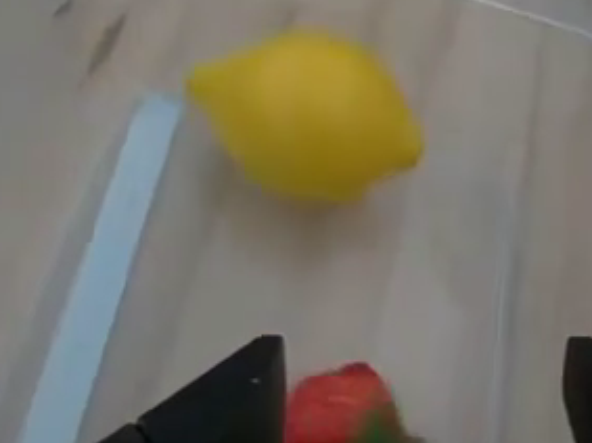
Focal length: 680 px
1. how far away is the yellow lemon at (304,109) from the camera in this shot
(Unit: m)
0.170 metres
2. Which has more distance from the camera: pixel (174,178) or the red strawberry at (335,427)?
Pixel (174,178)
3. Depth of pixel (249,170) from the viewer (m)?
0.182 metres
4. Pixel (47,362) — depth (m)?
0.164 metres
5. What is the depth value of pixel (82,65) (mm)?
206 millimetres
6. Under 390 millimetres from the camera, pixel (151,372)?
Yes
